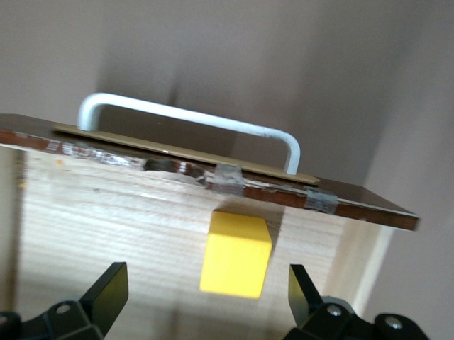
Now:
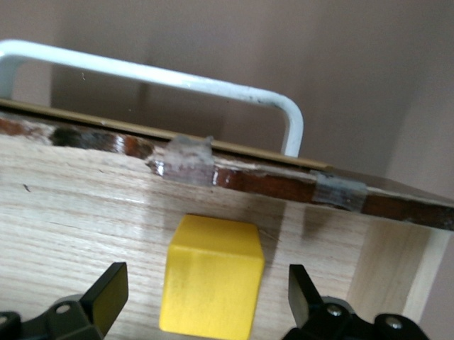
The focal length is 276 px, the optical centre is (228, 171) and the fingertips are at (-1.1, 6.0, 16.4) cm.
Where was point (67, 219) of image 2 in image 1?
[125, 214]
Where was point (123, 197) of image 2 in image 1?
[168, 198]
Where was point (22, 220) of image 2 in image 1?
[92, 214]
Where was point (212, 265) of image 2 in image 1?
[237, 248]
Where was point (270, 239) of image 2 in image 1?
[274, 229]
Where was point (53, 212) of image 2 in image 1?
[115, 208]
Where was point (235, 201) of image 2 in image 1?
[250, 202]
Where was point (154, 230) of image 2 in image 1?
[190, 222]
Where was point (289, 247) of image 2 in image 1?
[288, 235]
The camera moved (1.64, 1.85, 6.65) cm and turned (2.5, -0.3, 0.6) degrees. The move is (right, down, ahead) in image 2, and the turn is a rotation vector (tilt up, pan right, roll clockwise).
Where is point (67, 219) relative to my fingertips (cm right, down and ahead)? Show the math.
Same point in image 1: (125, 214)
Lens distortion: small
Corrected for the turn = (125, 214) rotated by (-2.5, 0.3, -0.6) degrees = (126, 227)
Disparity in x = 126 - 67 = 59 px
Pixels from centre = 126 - 228 = -102 px
Depth = (focal length * move right - pixels from centre * move ahead) / disparity = (276 * 1.64 - (-102) * 6.65) / 59 = (452.64 - (-678.3)) / 59 = 1130.94 / 59 = 19.2 cm
Right of the camera: about -11.4 cm
Down from the camera: about 3.4 cm
From the fingertips = (right, down, depth) - fingertips = (-11.4, 3.4, 19.2) - (-1.1, 6.0, 16.4) = (-10.3, -2.6, 2.8) cm
Between the fingers? no
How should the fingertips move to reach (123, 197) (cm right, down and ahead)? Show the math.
Same point in image 1: (168, 198)
Lens distortion: small
Corrected for the turn = (168, 198) rotated by (-2.5, 0.3, -0.6) degrees = (170, 211)
Disparity in x = 170 - 123 = 47 px
Pixels from centre = 170 - 228 = -58 px
Depth = (focal length * move right - pixels from centre * move ahead) / disparity = (276 * 1.64 - (-58) * 6.65) / 47 = (452.64 - (-385.7)) / 47 = 838.34 / 47 = 17.8 cm
Right of the camera = (x - centre x) * depth / focal length = (123 - 228) * 17.8 / 276 = -6.8 cm
Down from the camera = (y - centre y) * depth / focal length = (197 - 171) * 17.8 / 276 = 1.7 cm
From the fingertips = (right, down, depth) - fingertips = (-6.8, 1.7, 17.8) - (-1.1, 6.0, 16.4) = (-5.7, -4.3, 1.4) cm
Between the fingers? no
